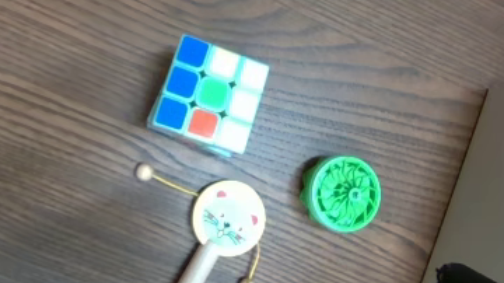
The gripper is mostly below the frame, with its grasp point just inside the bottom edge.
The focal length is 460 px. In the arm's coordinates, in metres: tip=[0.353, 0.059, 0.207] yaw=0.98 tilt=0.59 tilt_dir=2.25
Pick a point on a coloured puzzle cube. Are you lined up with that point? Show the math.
Coloured puzzle cube: at (209, 91)
Where the gripper would land: (150, 201)
Error right in the picture ≈ 0.029 m
Error up in the picture ≈ 0.066 m
Picture right, in the arm's axes = (cos(yaw), sin(yaw)) = (cos(0.98), sin(0.98)) = (0.557, 0.830)
Picture up, in the arm's axes = (-sin(yaw), cos(yaw)) = (-0.830, 0.557)
Move = error right × picture right + error up × picture up = 0.029 × (0.557, 0.830) + 0.066 × (-0.830, 0.557) = (-0.039, 0.061) m
Target = tip + move = (0.353, 0.059) + (-0.039, 0.061) = (0.314, 0.120) m
Length of the move = √((-0.039)² + 0.061²) = 0.072 m
Lined up (within 0.02 m)? 0.072 ≥ 0.02, so no
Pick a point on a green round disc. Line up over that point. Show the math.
Green round disc: at (342, 194)
Where the gripper would land: (150, 201)
Error right in the picture ≈ 0.128 m
Error up in the picture ≈ 0.006 m
Picture right, in the arm's axes = (cos(yaw), sin(yaw)) = (cos(0.98), sin(0.98)) = (0.557, 0.830)
Picture up, in the arm's axes = (-sin(yaw), cos(yaw)) = (-0.830, 0.557)
Move = error right × picture right + error up × picture up = 0.128 × (0.557, 0.830) + 0.006 × (-0.830, 0.557) = (0.066, 0.110) m
Target = tip + move = (0.353, 0.059) + (0.066, 0.110) = (0.419, 0.169) m
Length of the move = √(0.066² + 0.110²) = 0.128 m
Lined up before the move (within 0.02 m)? 0.128 ≥ 0.02, so no
